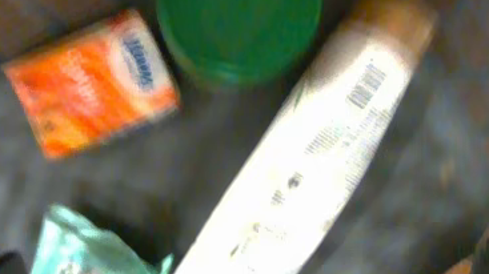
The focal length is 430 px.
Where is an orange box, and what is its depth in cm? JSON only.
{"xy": [95, 88], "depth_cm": 21.8}
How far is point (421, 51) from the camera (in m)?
0.242
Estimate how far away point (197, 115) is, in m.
0.253
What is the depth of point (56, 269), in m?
0.232
